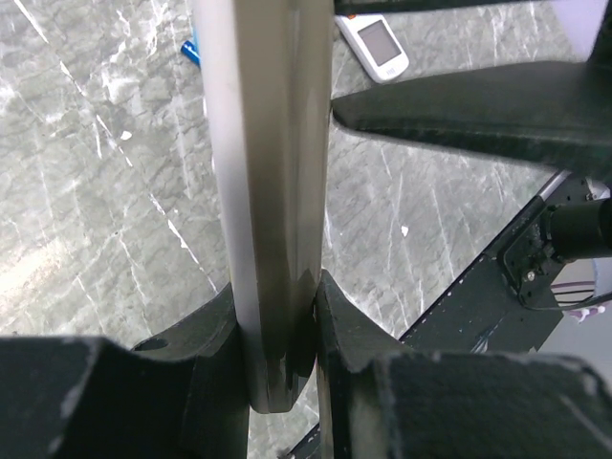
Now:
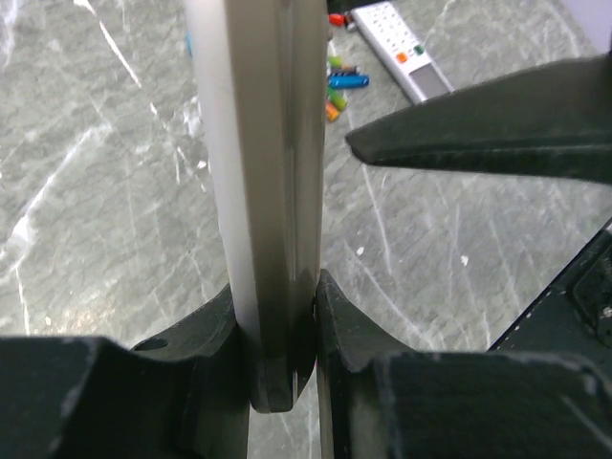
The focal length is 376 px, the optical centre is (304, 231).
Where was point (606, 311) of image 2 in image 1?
[530, 275]
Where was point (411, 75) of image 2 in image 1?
[360, 33]
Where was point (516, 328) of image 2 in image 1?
[449, 294]
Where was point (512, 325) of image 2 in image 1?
[445, 291]
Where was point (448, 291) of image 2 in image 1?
[386, 261]
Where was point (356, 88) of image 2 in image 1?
hidden
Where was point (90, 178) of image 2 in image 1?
out of view
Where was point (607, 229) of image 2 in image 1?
[541, 194]
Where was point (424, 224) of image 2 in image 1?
[366, 195]
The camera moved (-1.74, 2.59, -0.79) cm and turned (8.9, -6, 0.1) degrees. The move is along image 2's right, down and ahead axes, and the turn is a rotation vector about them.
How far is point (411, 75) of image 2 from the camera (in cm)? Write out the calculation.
Match in image 1: (360, 33)
Lens distortion: small
Corrected for the turn = (360, 33) rotated by (-8.9, 6, -0.1) degrees = (396, 99)
Disparity in y = 99 - 75 = 24 px
Pixels from centre = 99 - 231 = -132 px
Depth = (focal length * move down - pixels from centre * move ahead) / disparity = (376 * 2.59 - (-132) * (-0.79)) / 24 = (973.84 - 104.28) / 24 = 869.56 / 24 = 36.2 cm
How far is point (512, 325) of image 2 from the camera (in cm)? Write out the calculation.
Match in image 1: (445, 291)
Lens distortion: small
Corrected for the turn = (445, 291) rotated by (-8.9, 6, -0.1) degrees = (499, 357)
Disparity in y = 357 - 325 = 32 px
Pixels from centre = 357 - 231 = 126 px
Depth = (focal length * move down - pixels from centre * move ahead) / disparity = (376 * 2.59 - 126 * (-0.79)) / 32 = (973.84 - (-99.54)) / 32 = 1073.38 / 32 = 33.5 cm
